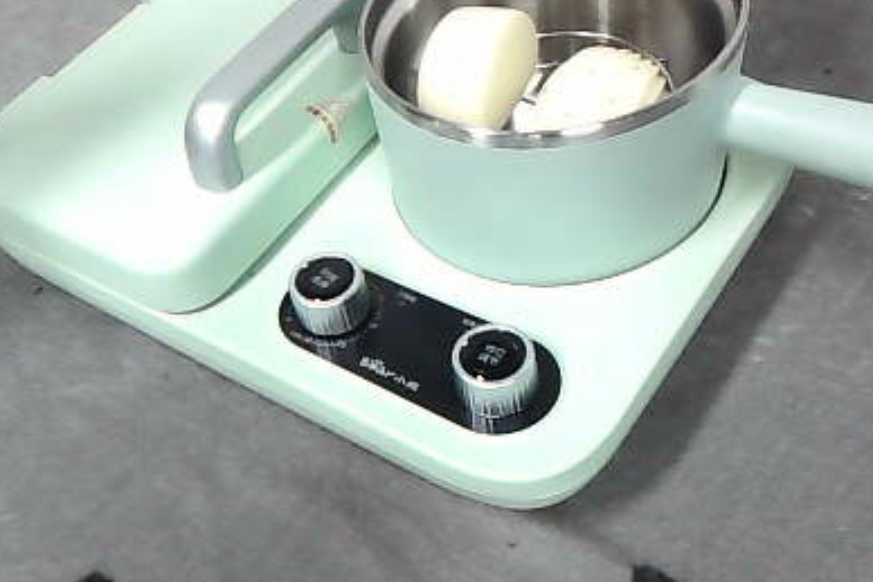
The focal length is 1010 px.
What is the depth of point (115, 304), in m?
0.49
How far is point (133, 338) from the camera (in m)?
0.54
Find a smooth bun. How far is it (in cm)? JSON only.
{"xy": [473, 66], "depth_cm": 43.8}
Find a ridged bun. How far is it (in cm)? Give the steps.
Position in the image: (601, 88)
Edges: (512, 122), (656, 59)
Apparent size = √((656 - 512)² + (122 - 59)²) = 157 px
Physical size ≈ 6.6 cm
Depth = focal length × physical size / apparent size = 1010 × 6.6 / 157 = 42.5 cm
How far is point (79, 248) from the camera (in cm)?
47.3
